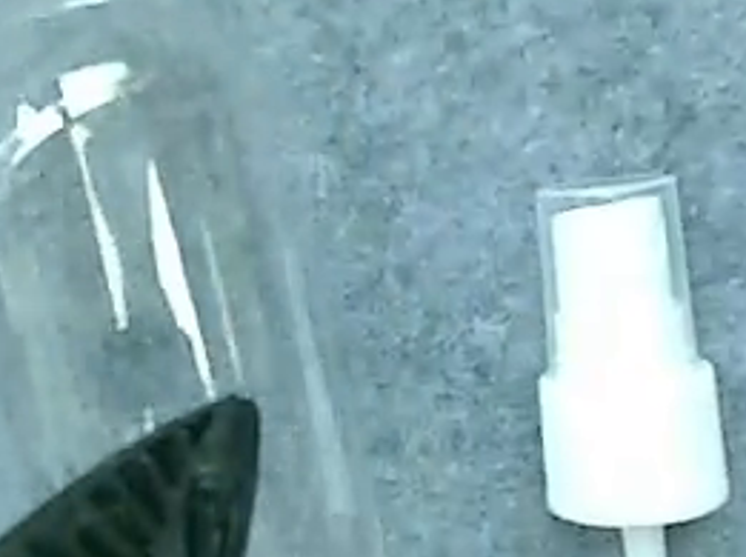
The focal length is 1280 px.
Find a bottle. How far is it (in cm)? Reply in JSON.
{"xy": [98, 109], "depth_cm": 16.8}
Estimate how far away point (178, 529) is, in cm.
10.7
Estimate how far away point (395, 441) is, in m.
0.174
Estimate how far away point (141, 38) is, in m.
0.167
